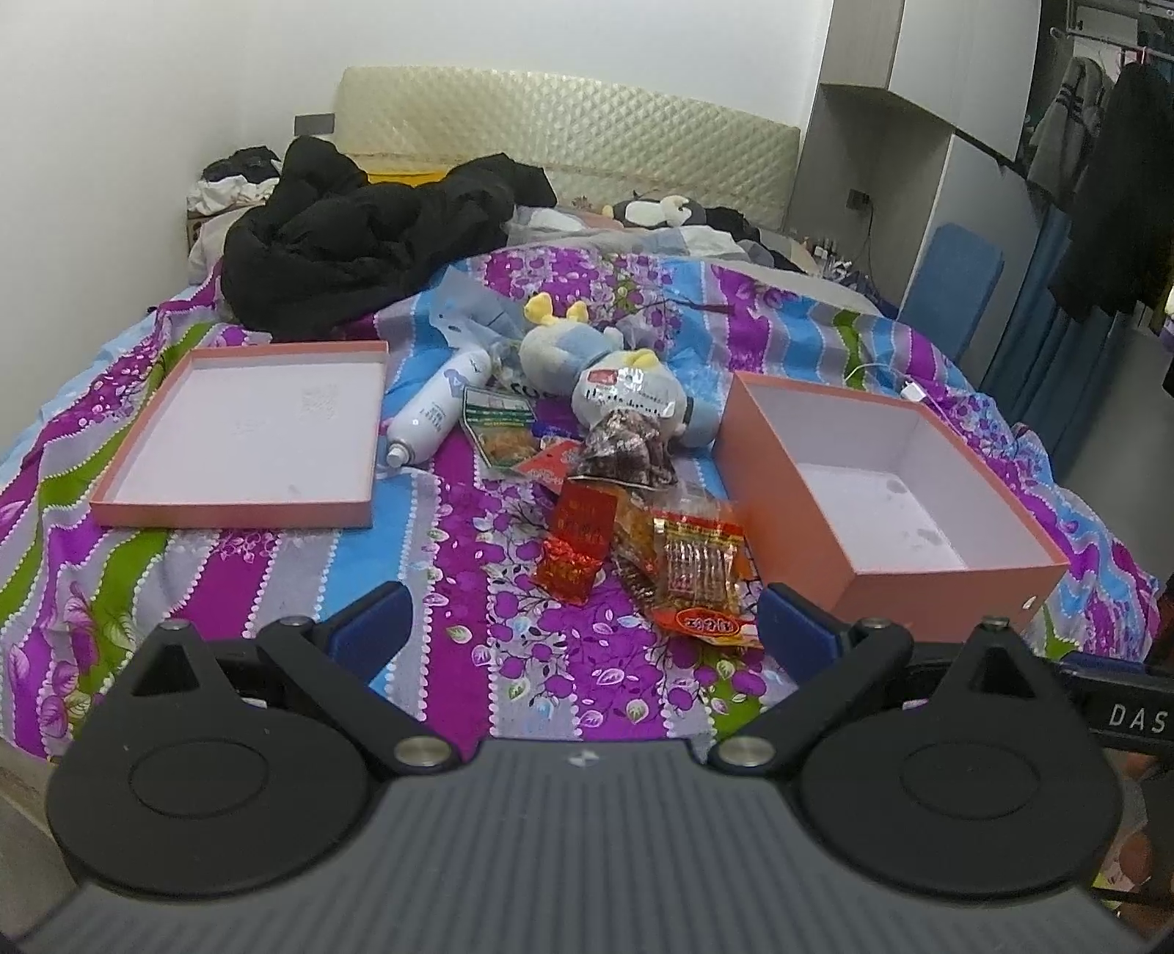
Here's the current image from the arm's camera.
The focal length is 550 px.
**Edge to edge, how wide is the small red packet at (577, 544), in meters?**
About 0.054 meters.

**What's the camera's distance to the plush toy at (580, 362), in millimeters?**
About 647 millimeters.

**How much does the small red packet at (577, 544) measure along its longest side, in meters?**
About 0.101 meters.

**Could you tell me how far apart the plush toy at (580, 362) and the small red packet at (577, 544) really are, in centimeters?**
About 26.1 centimeters.

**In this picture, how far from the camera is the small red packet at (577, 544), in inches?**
About 18.3 inches.

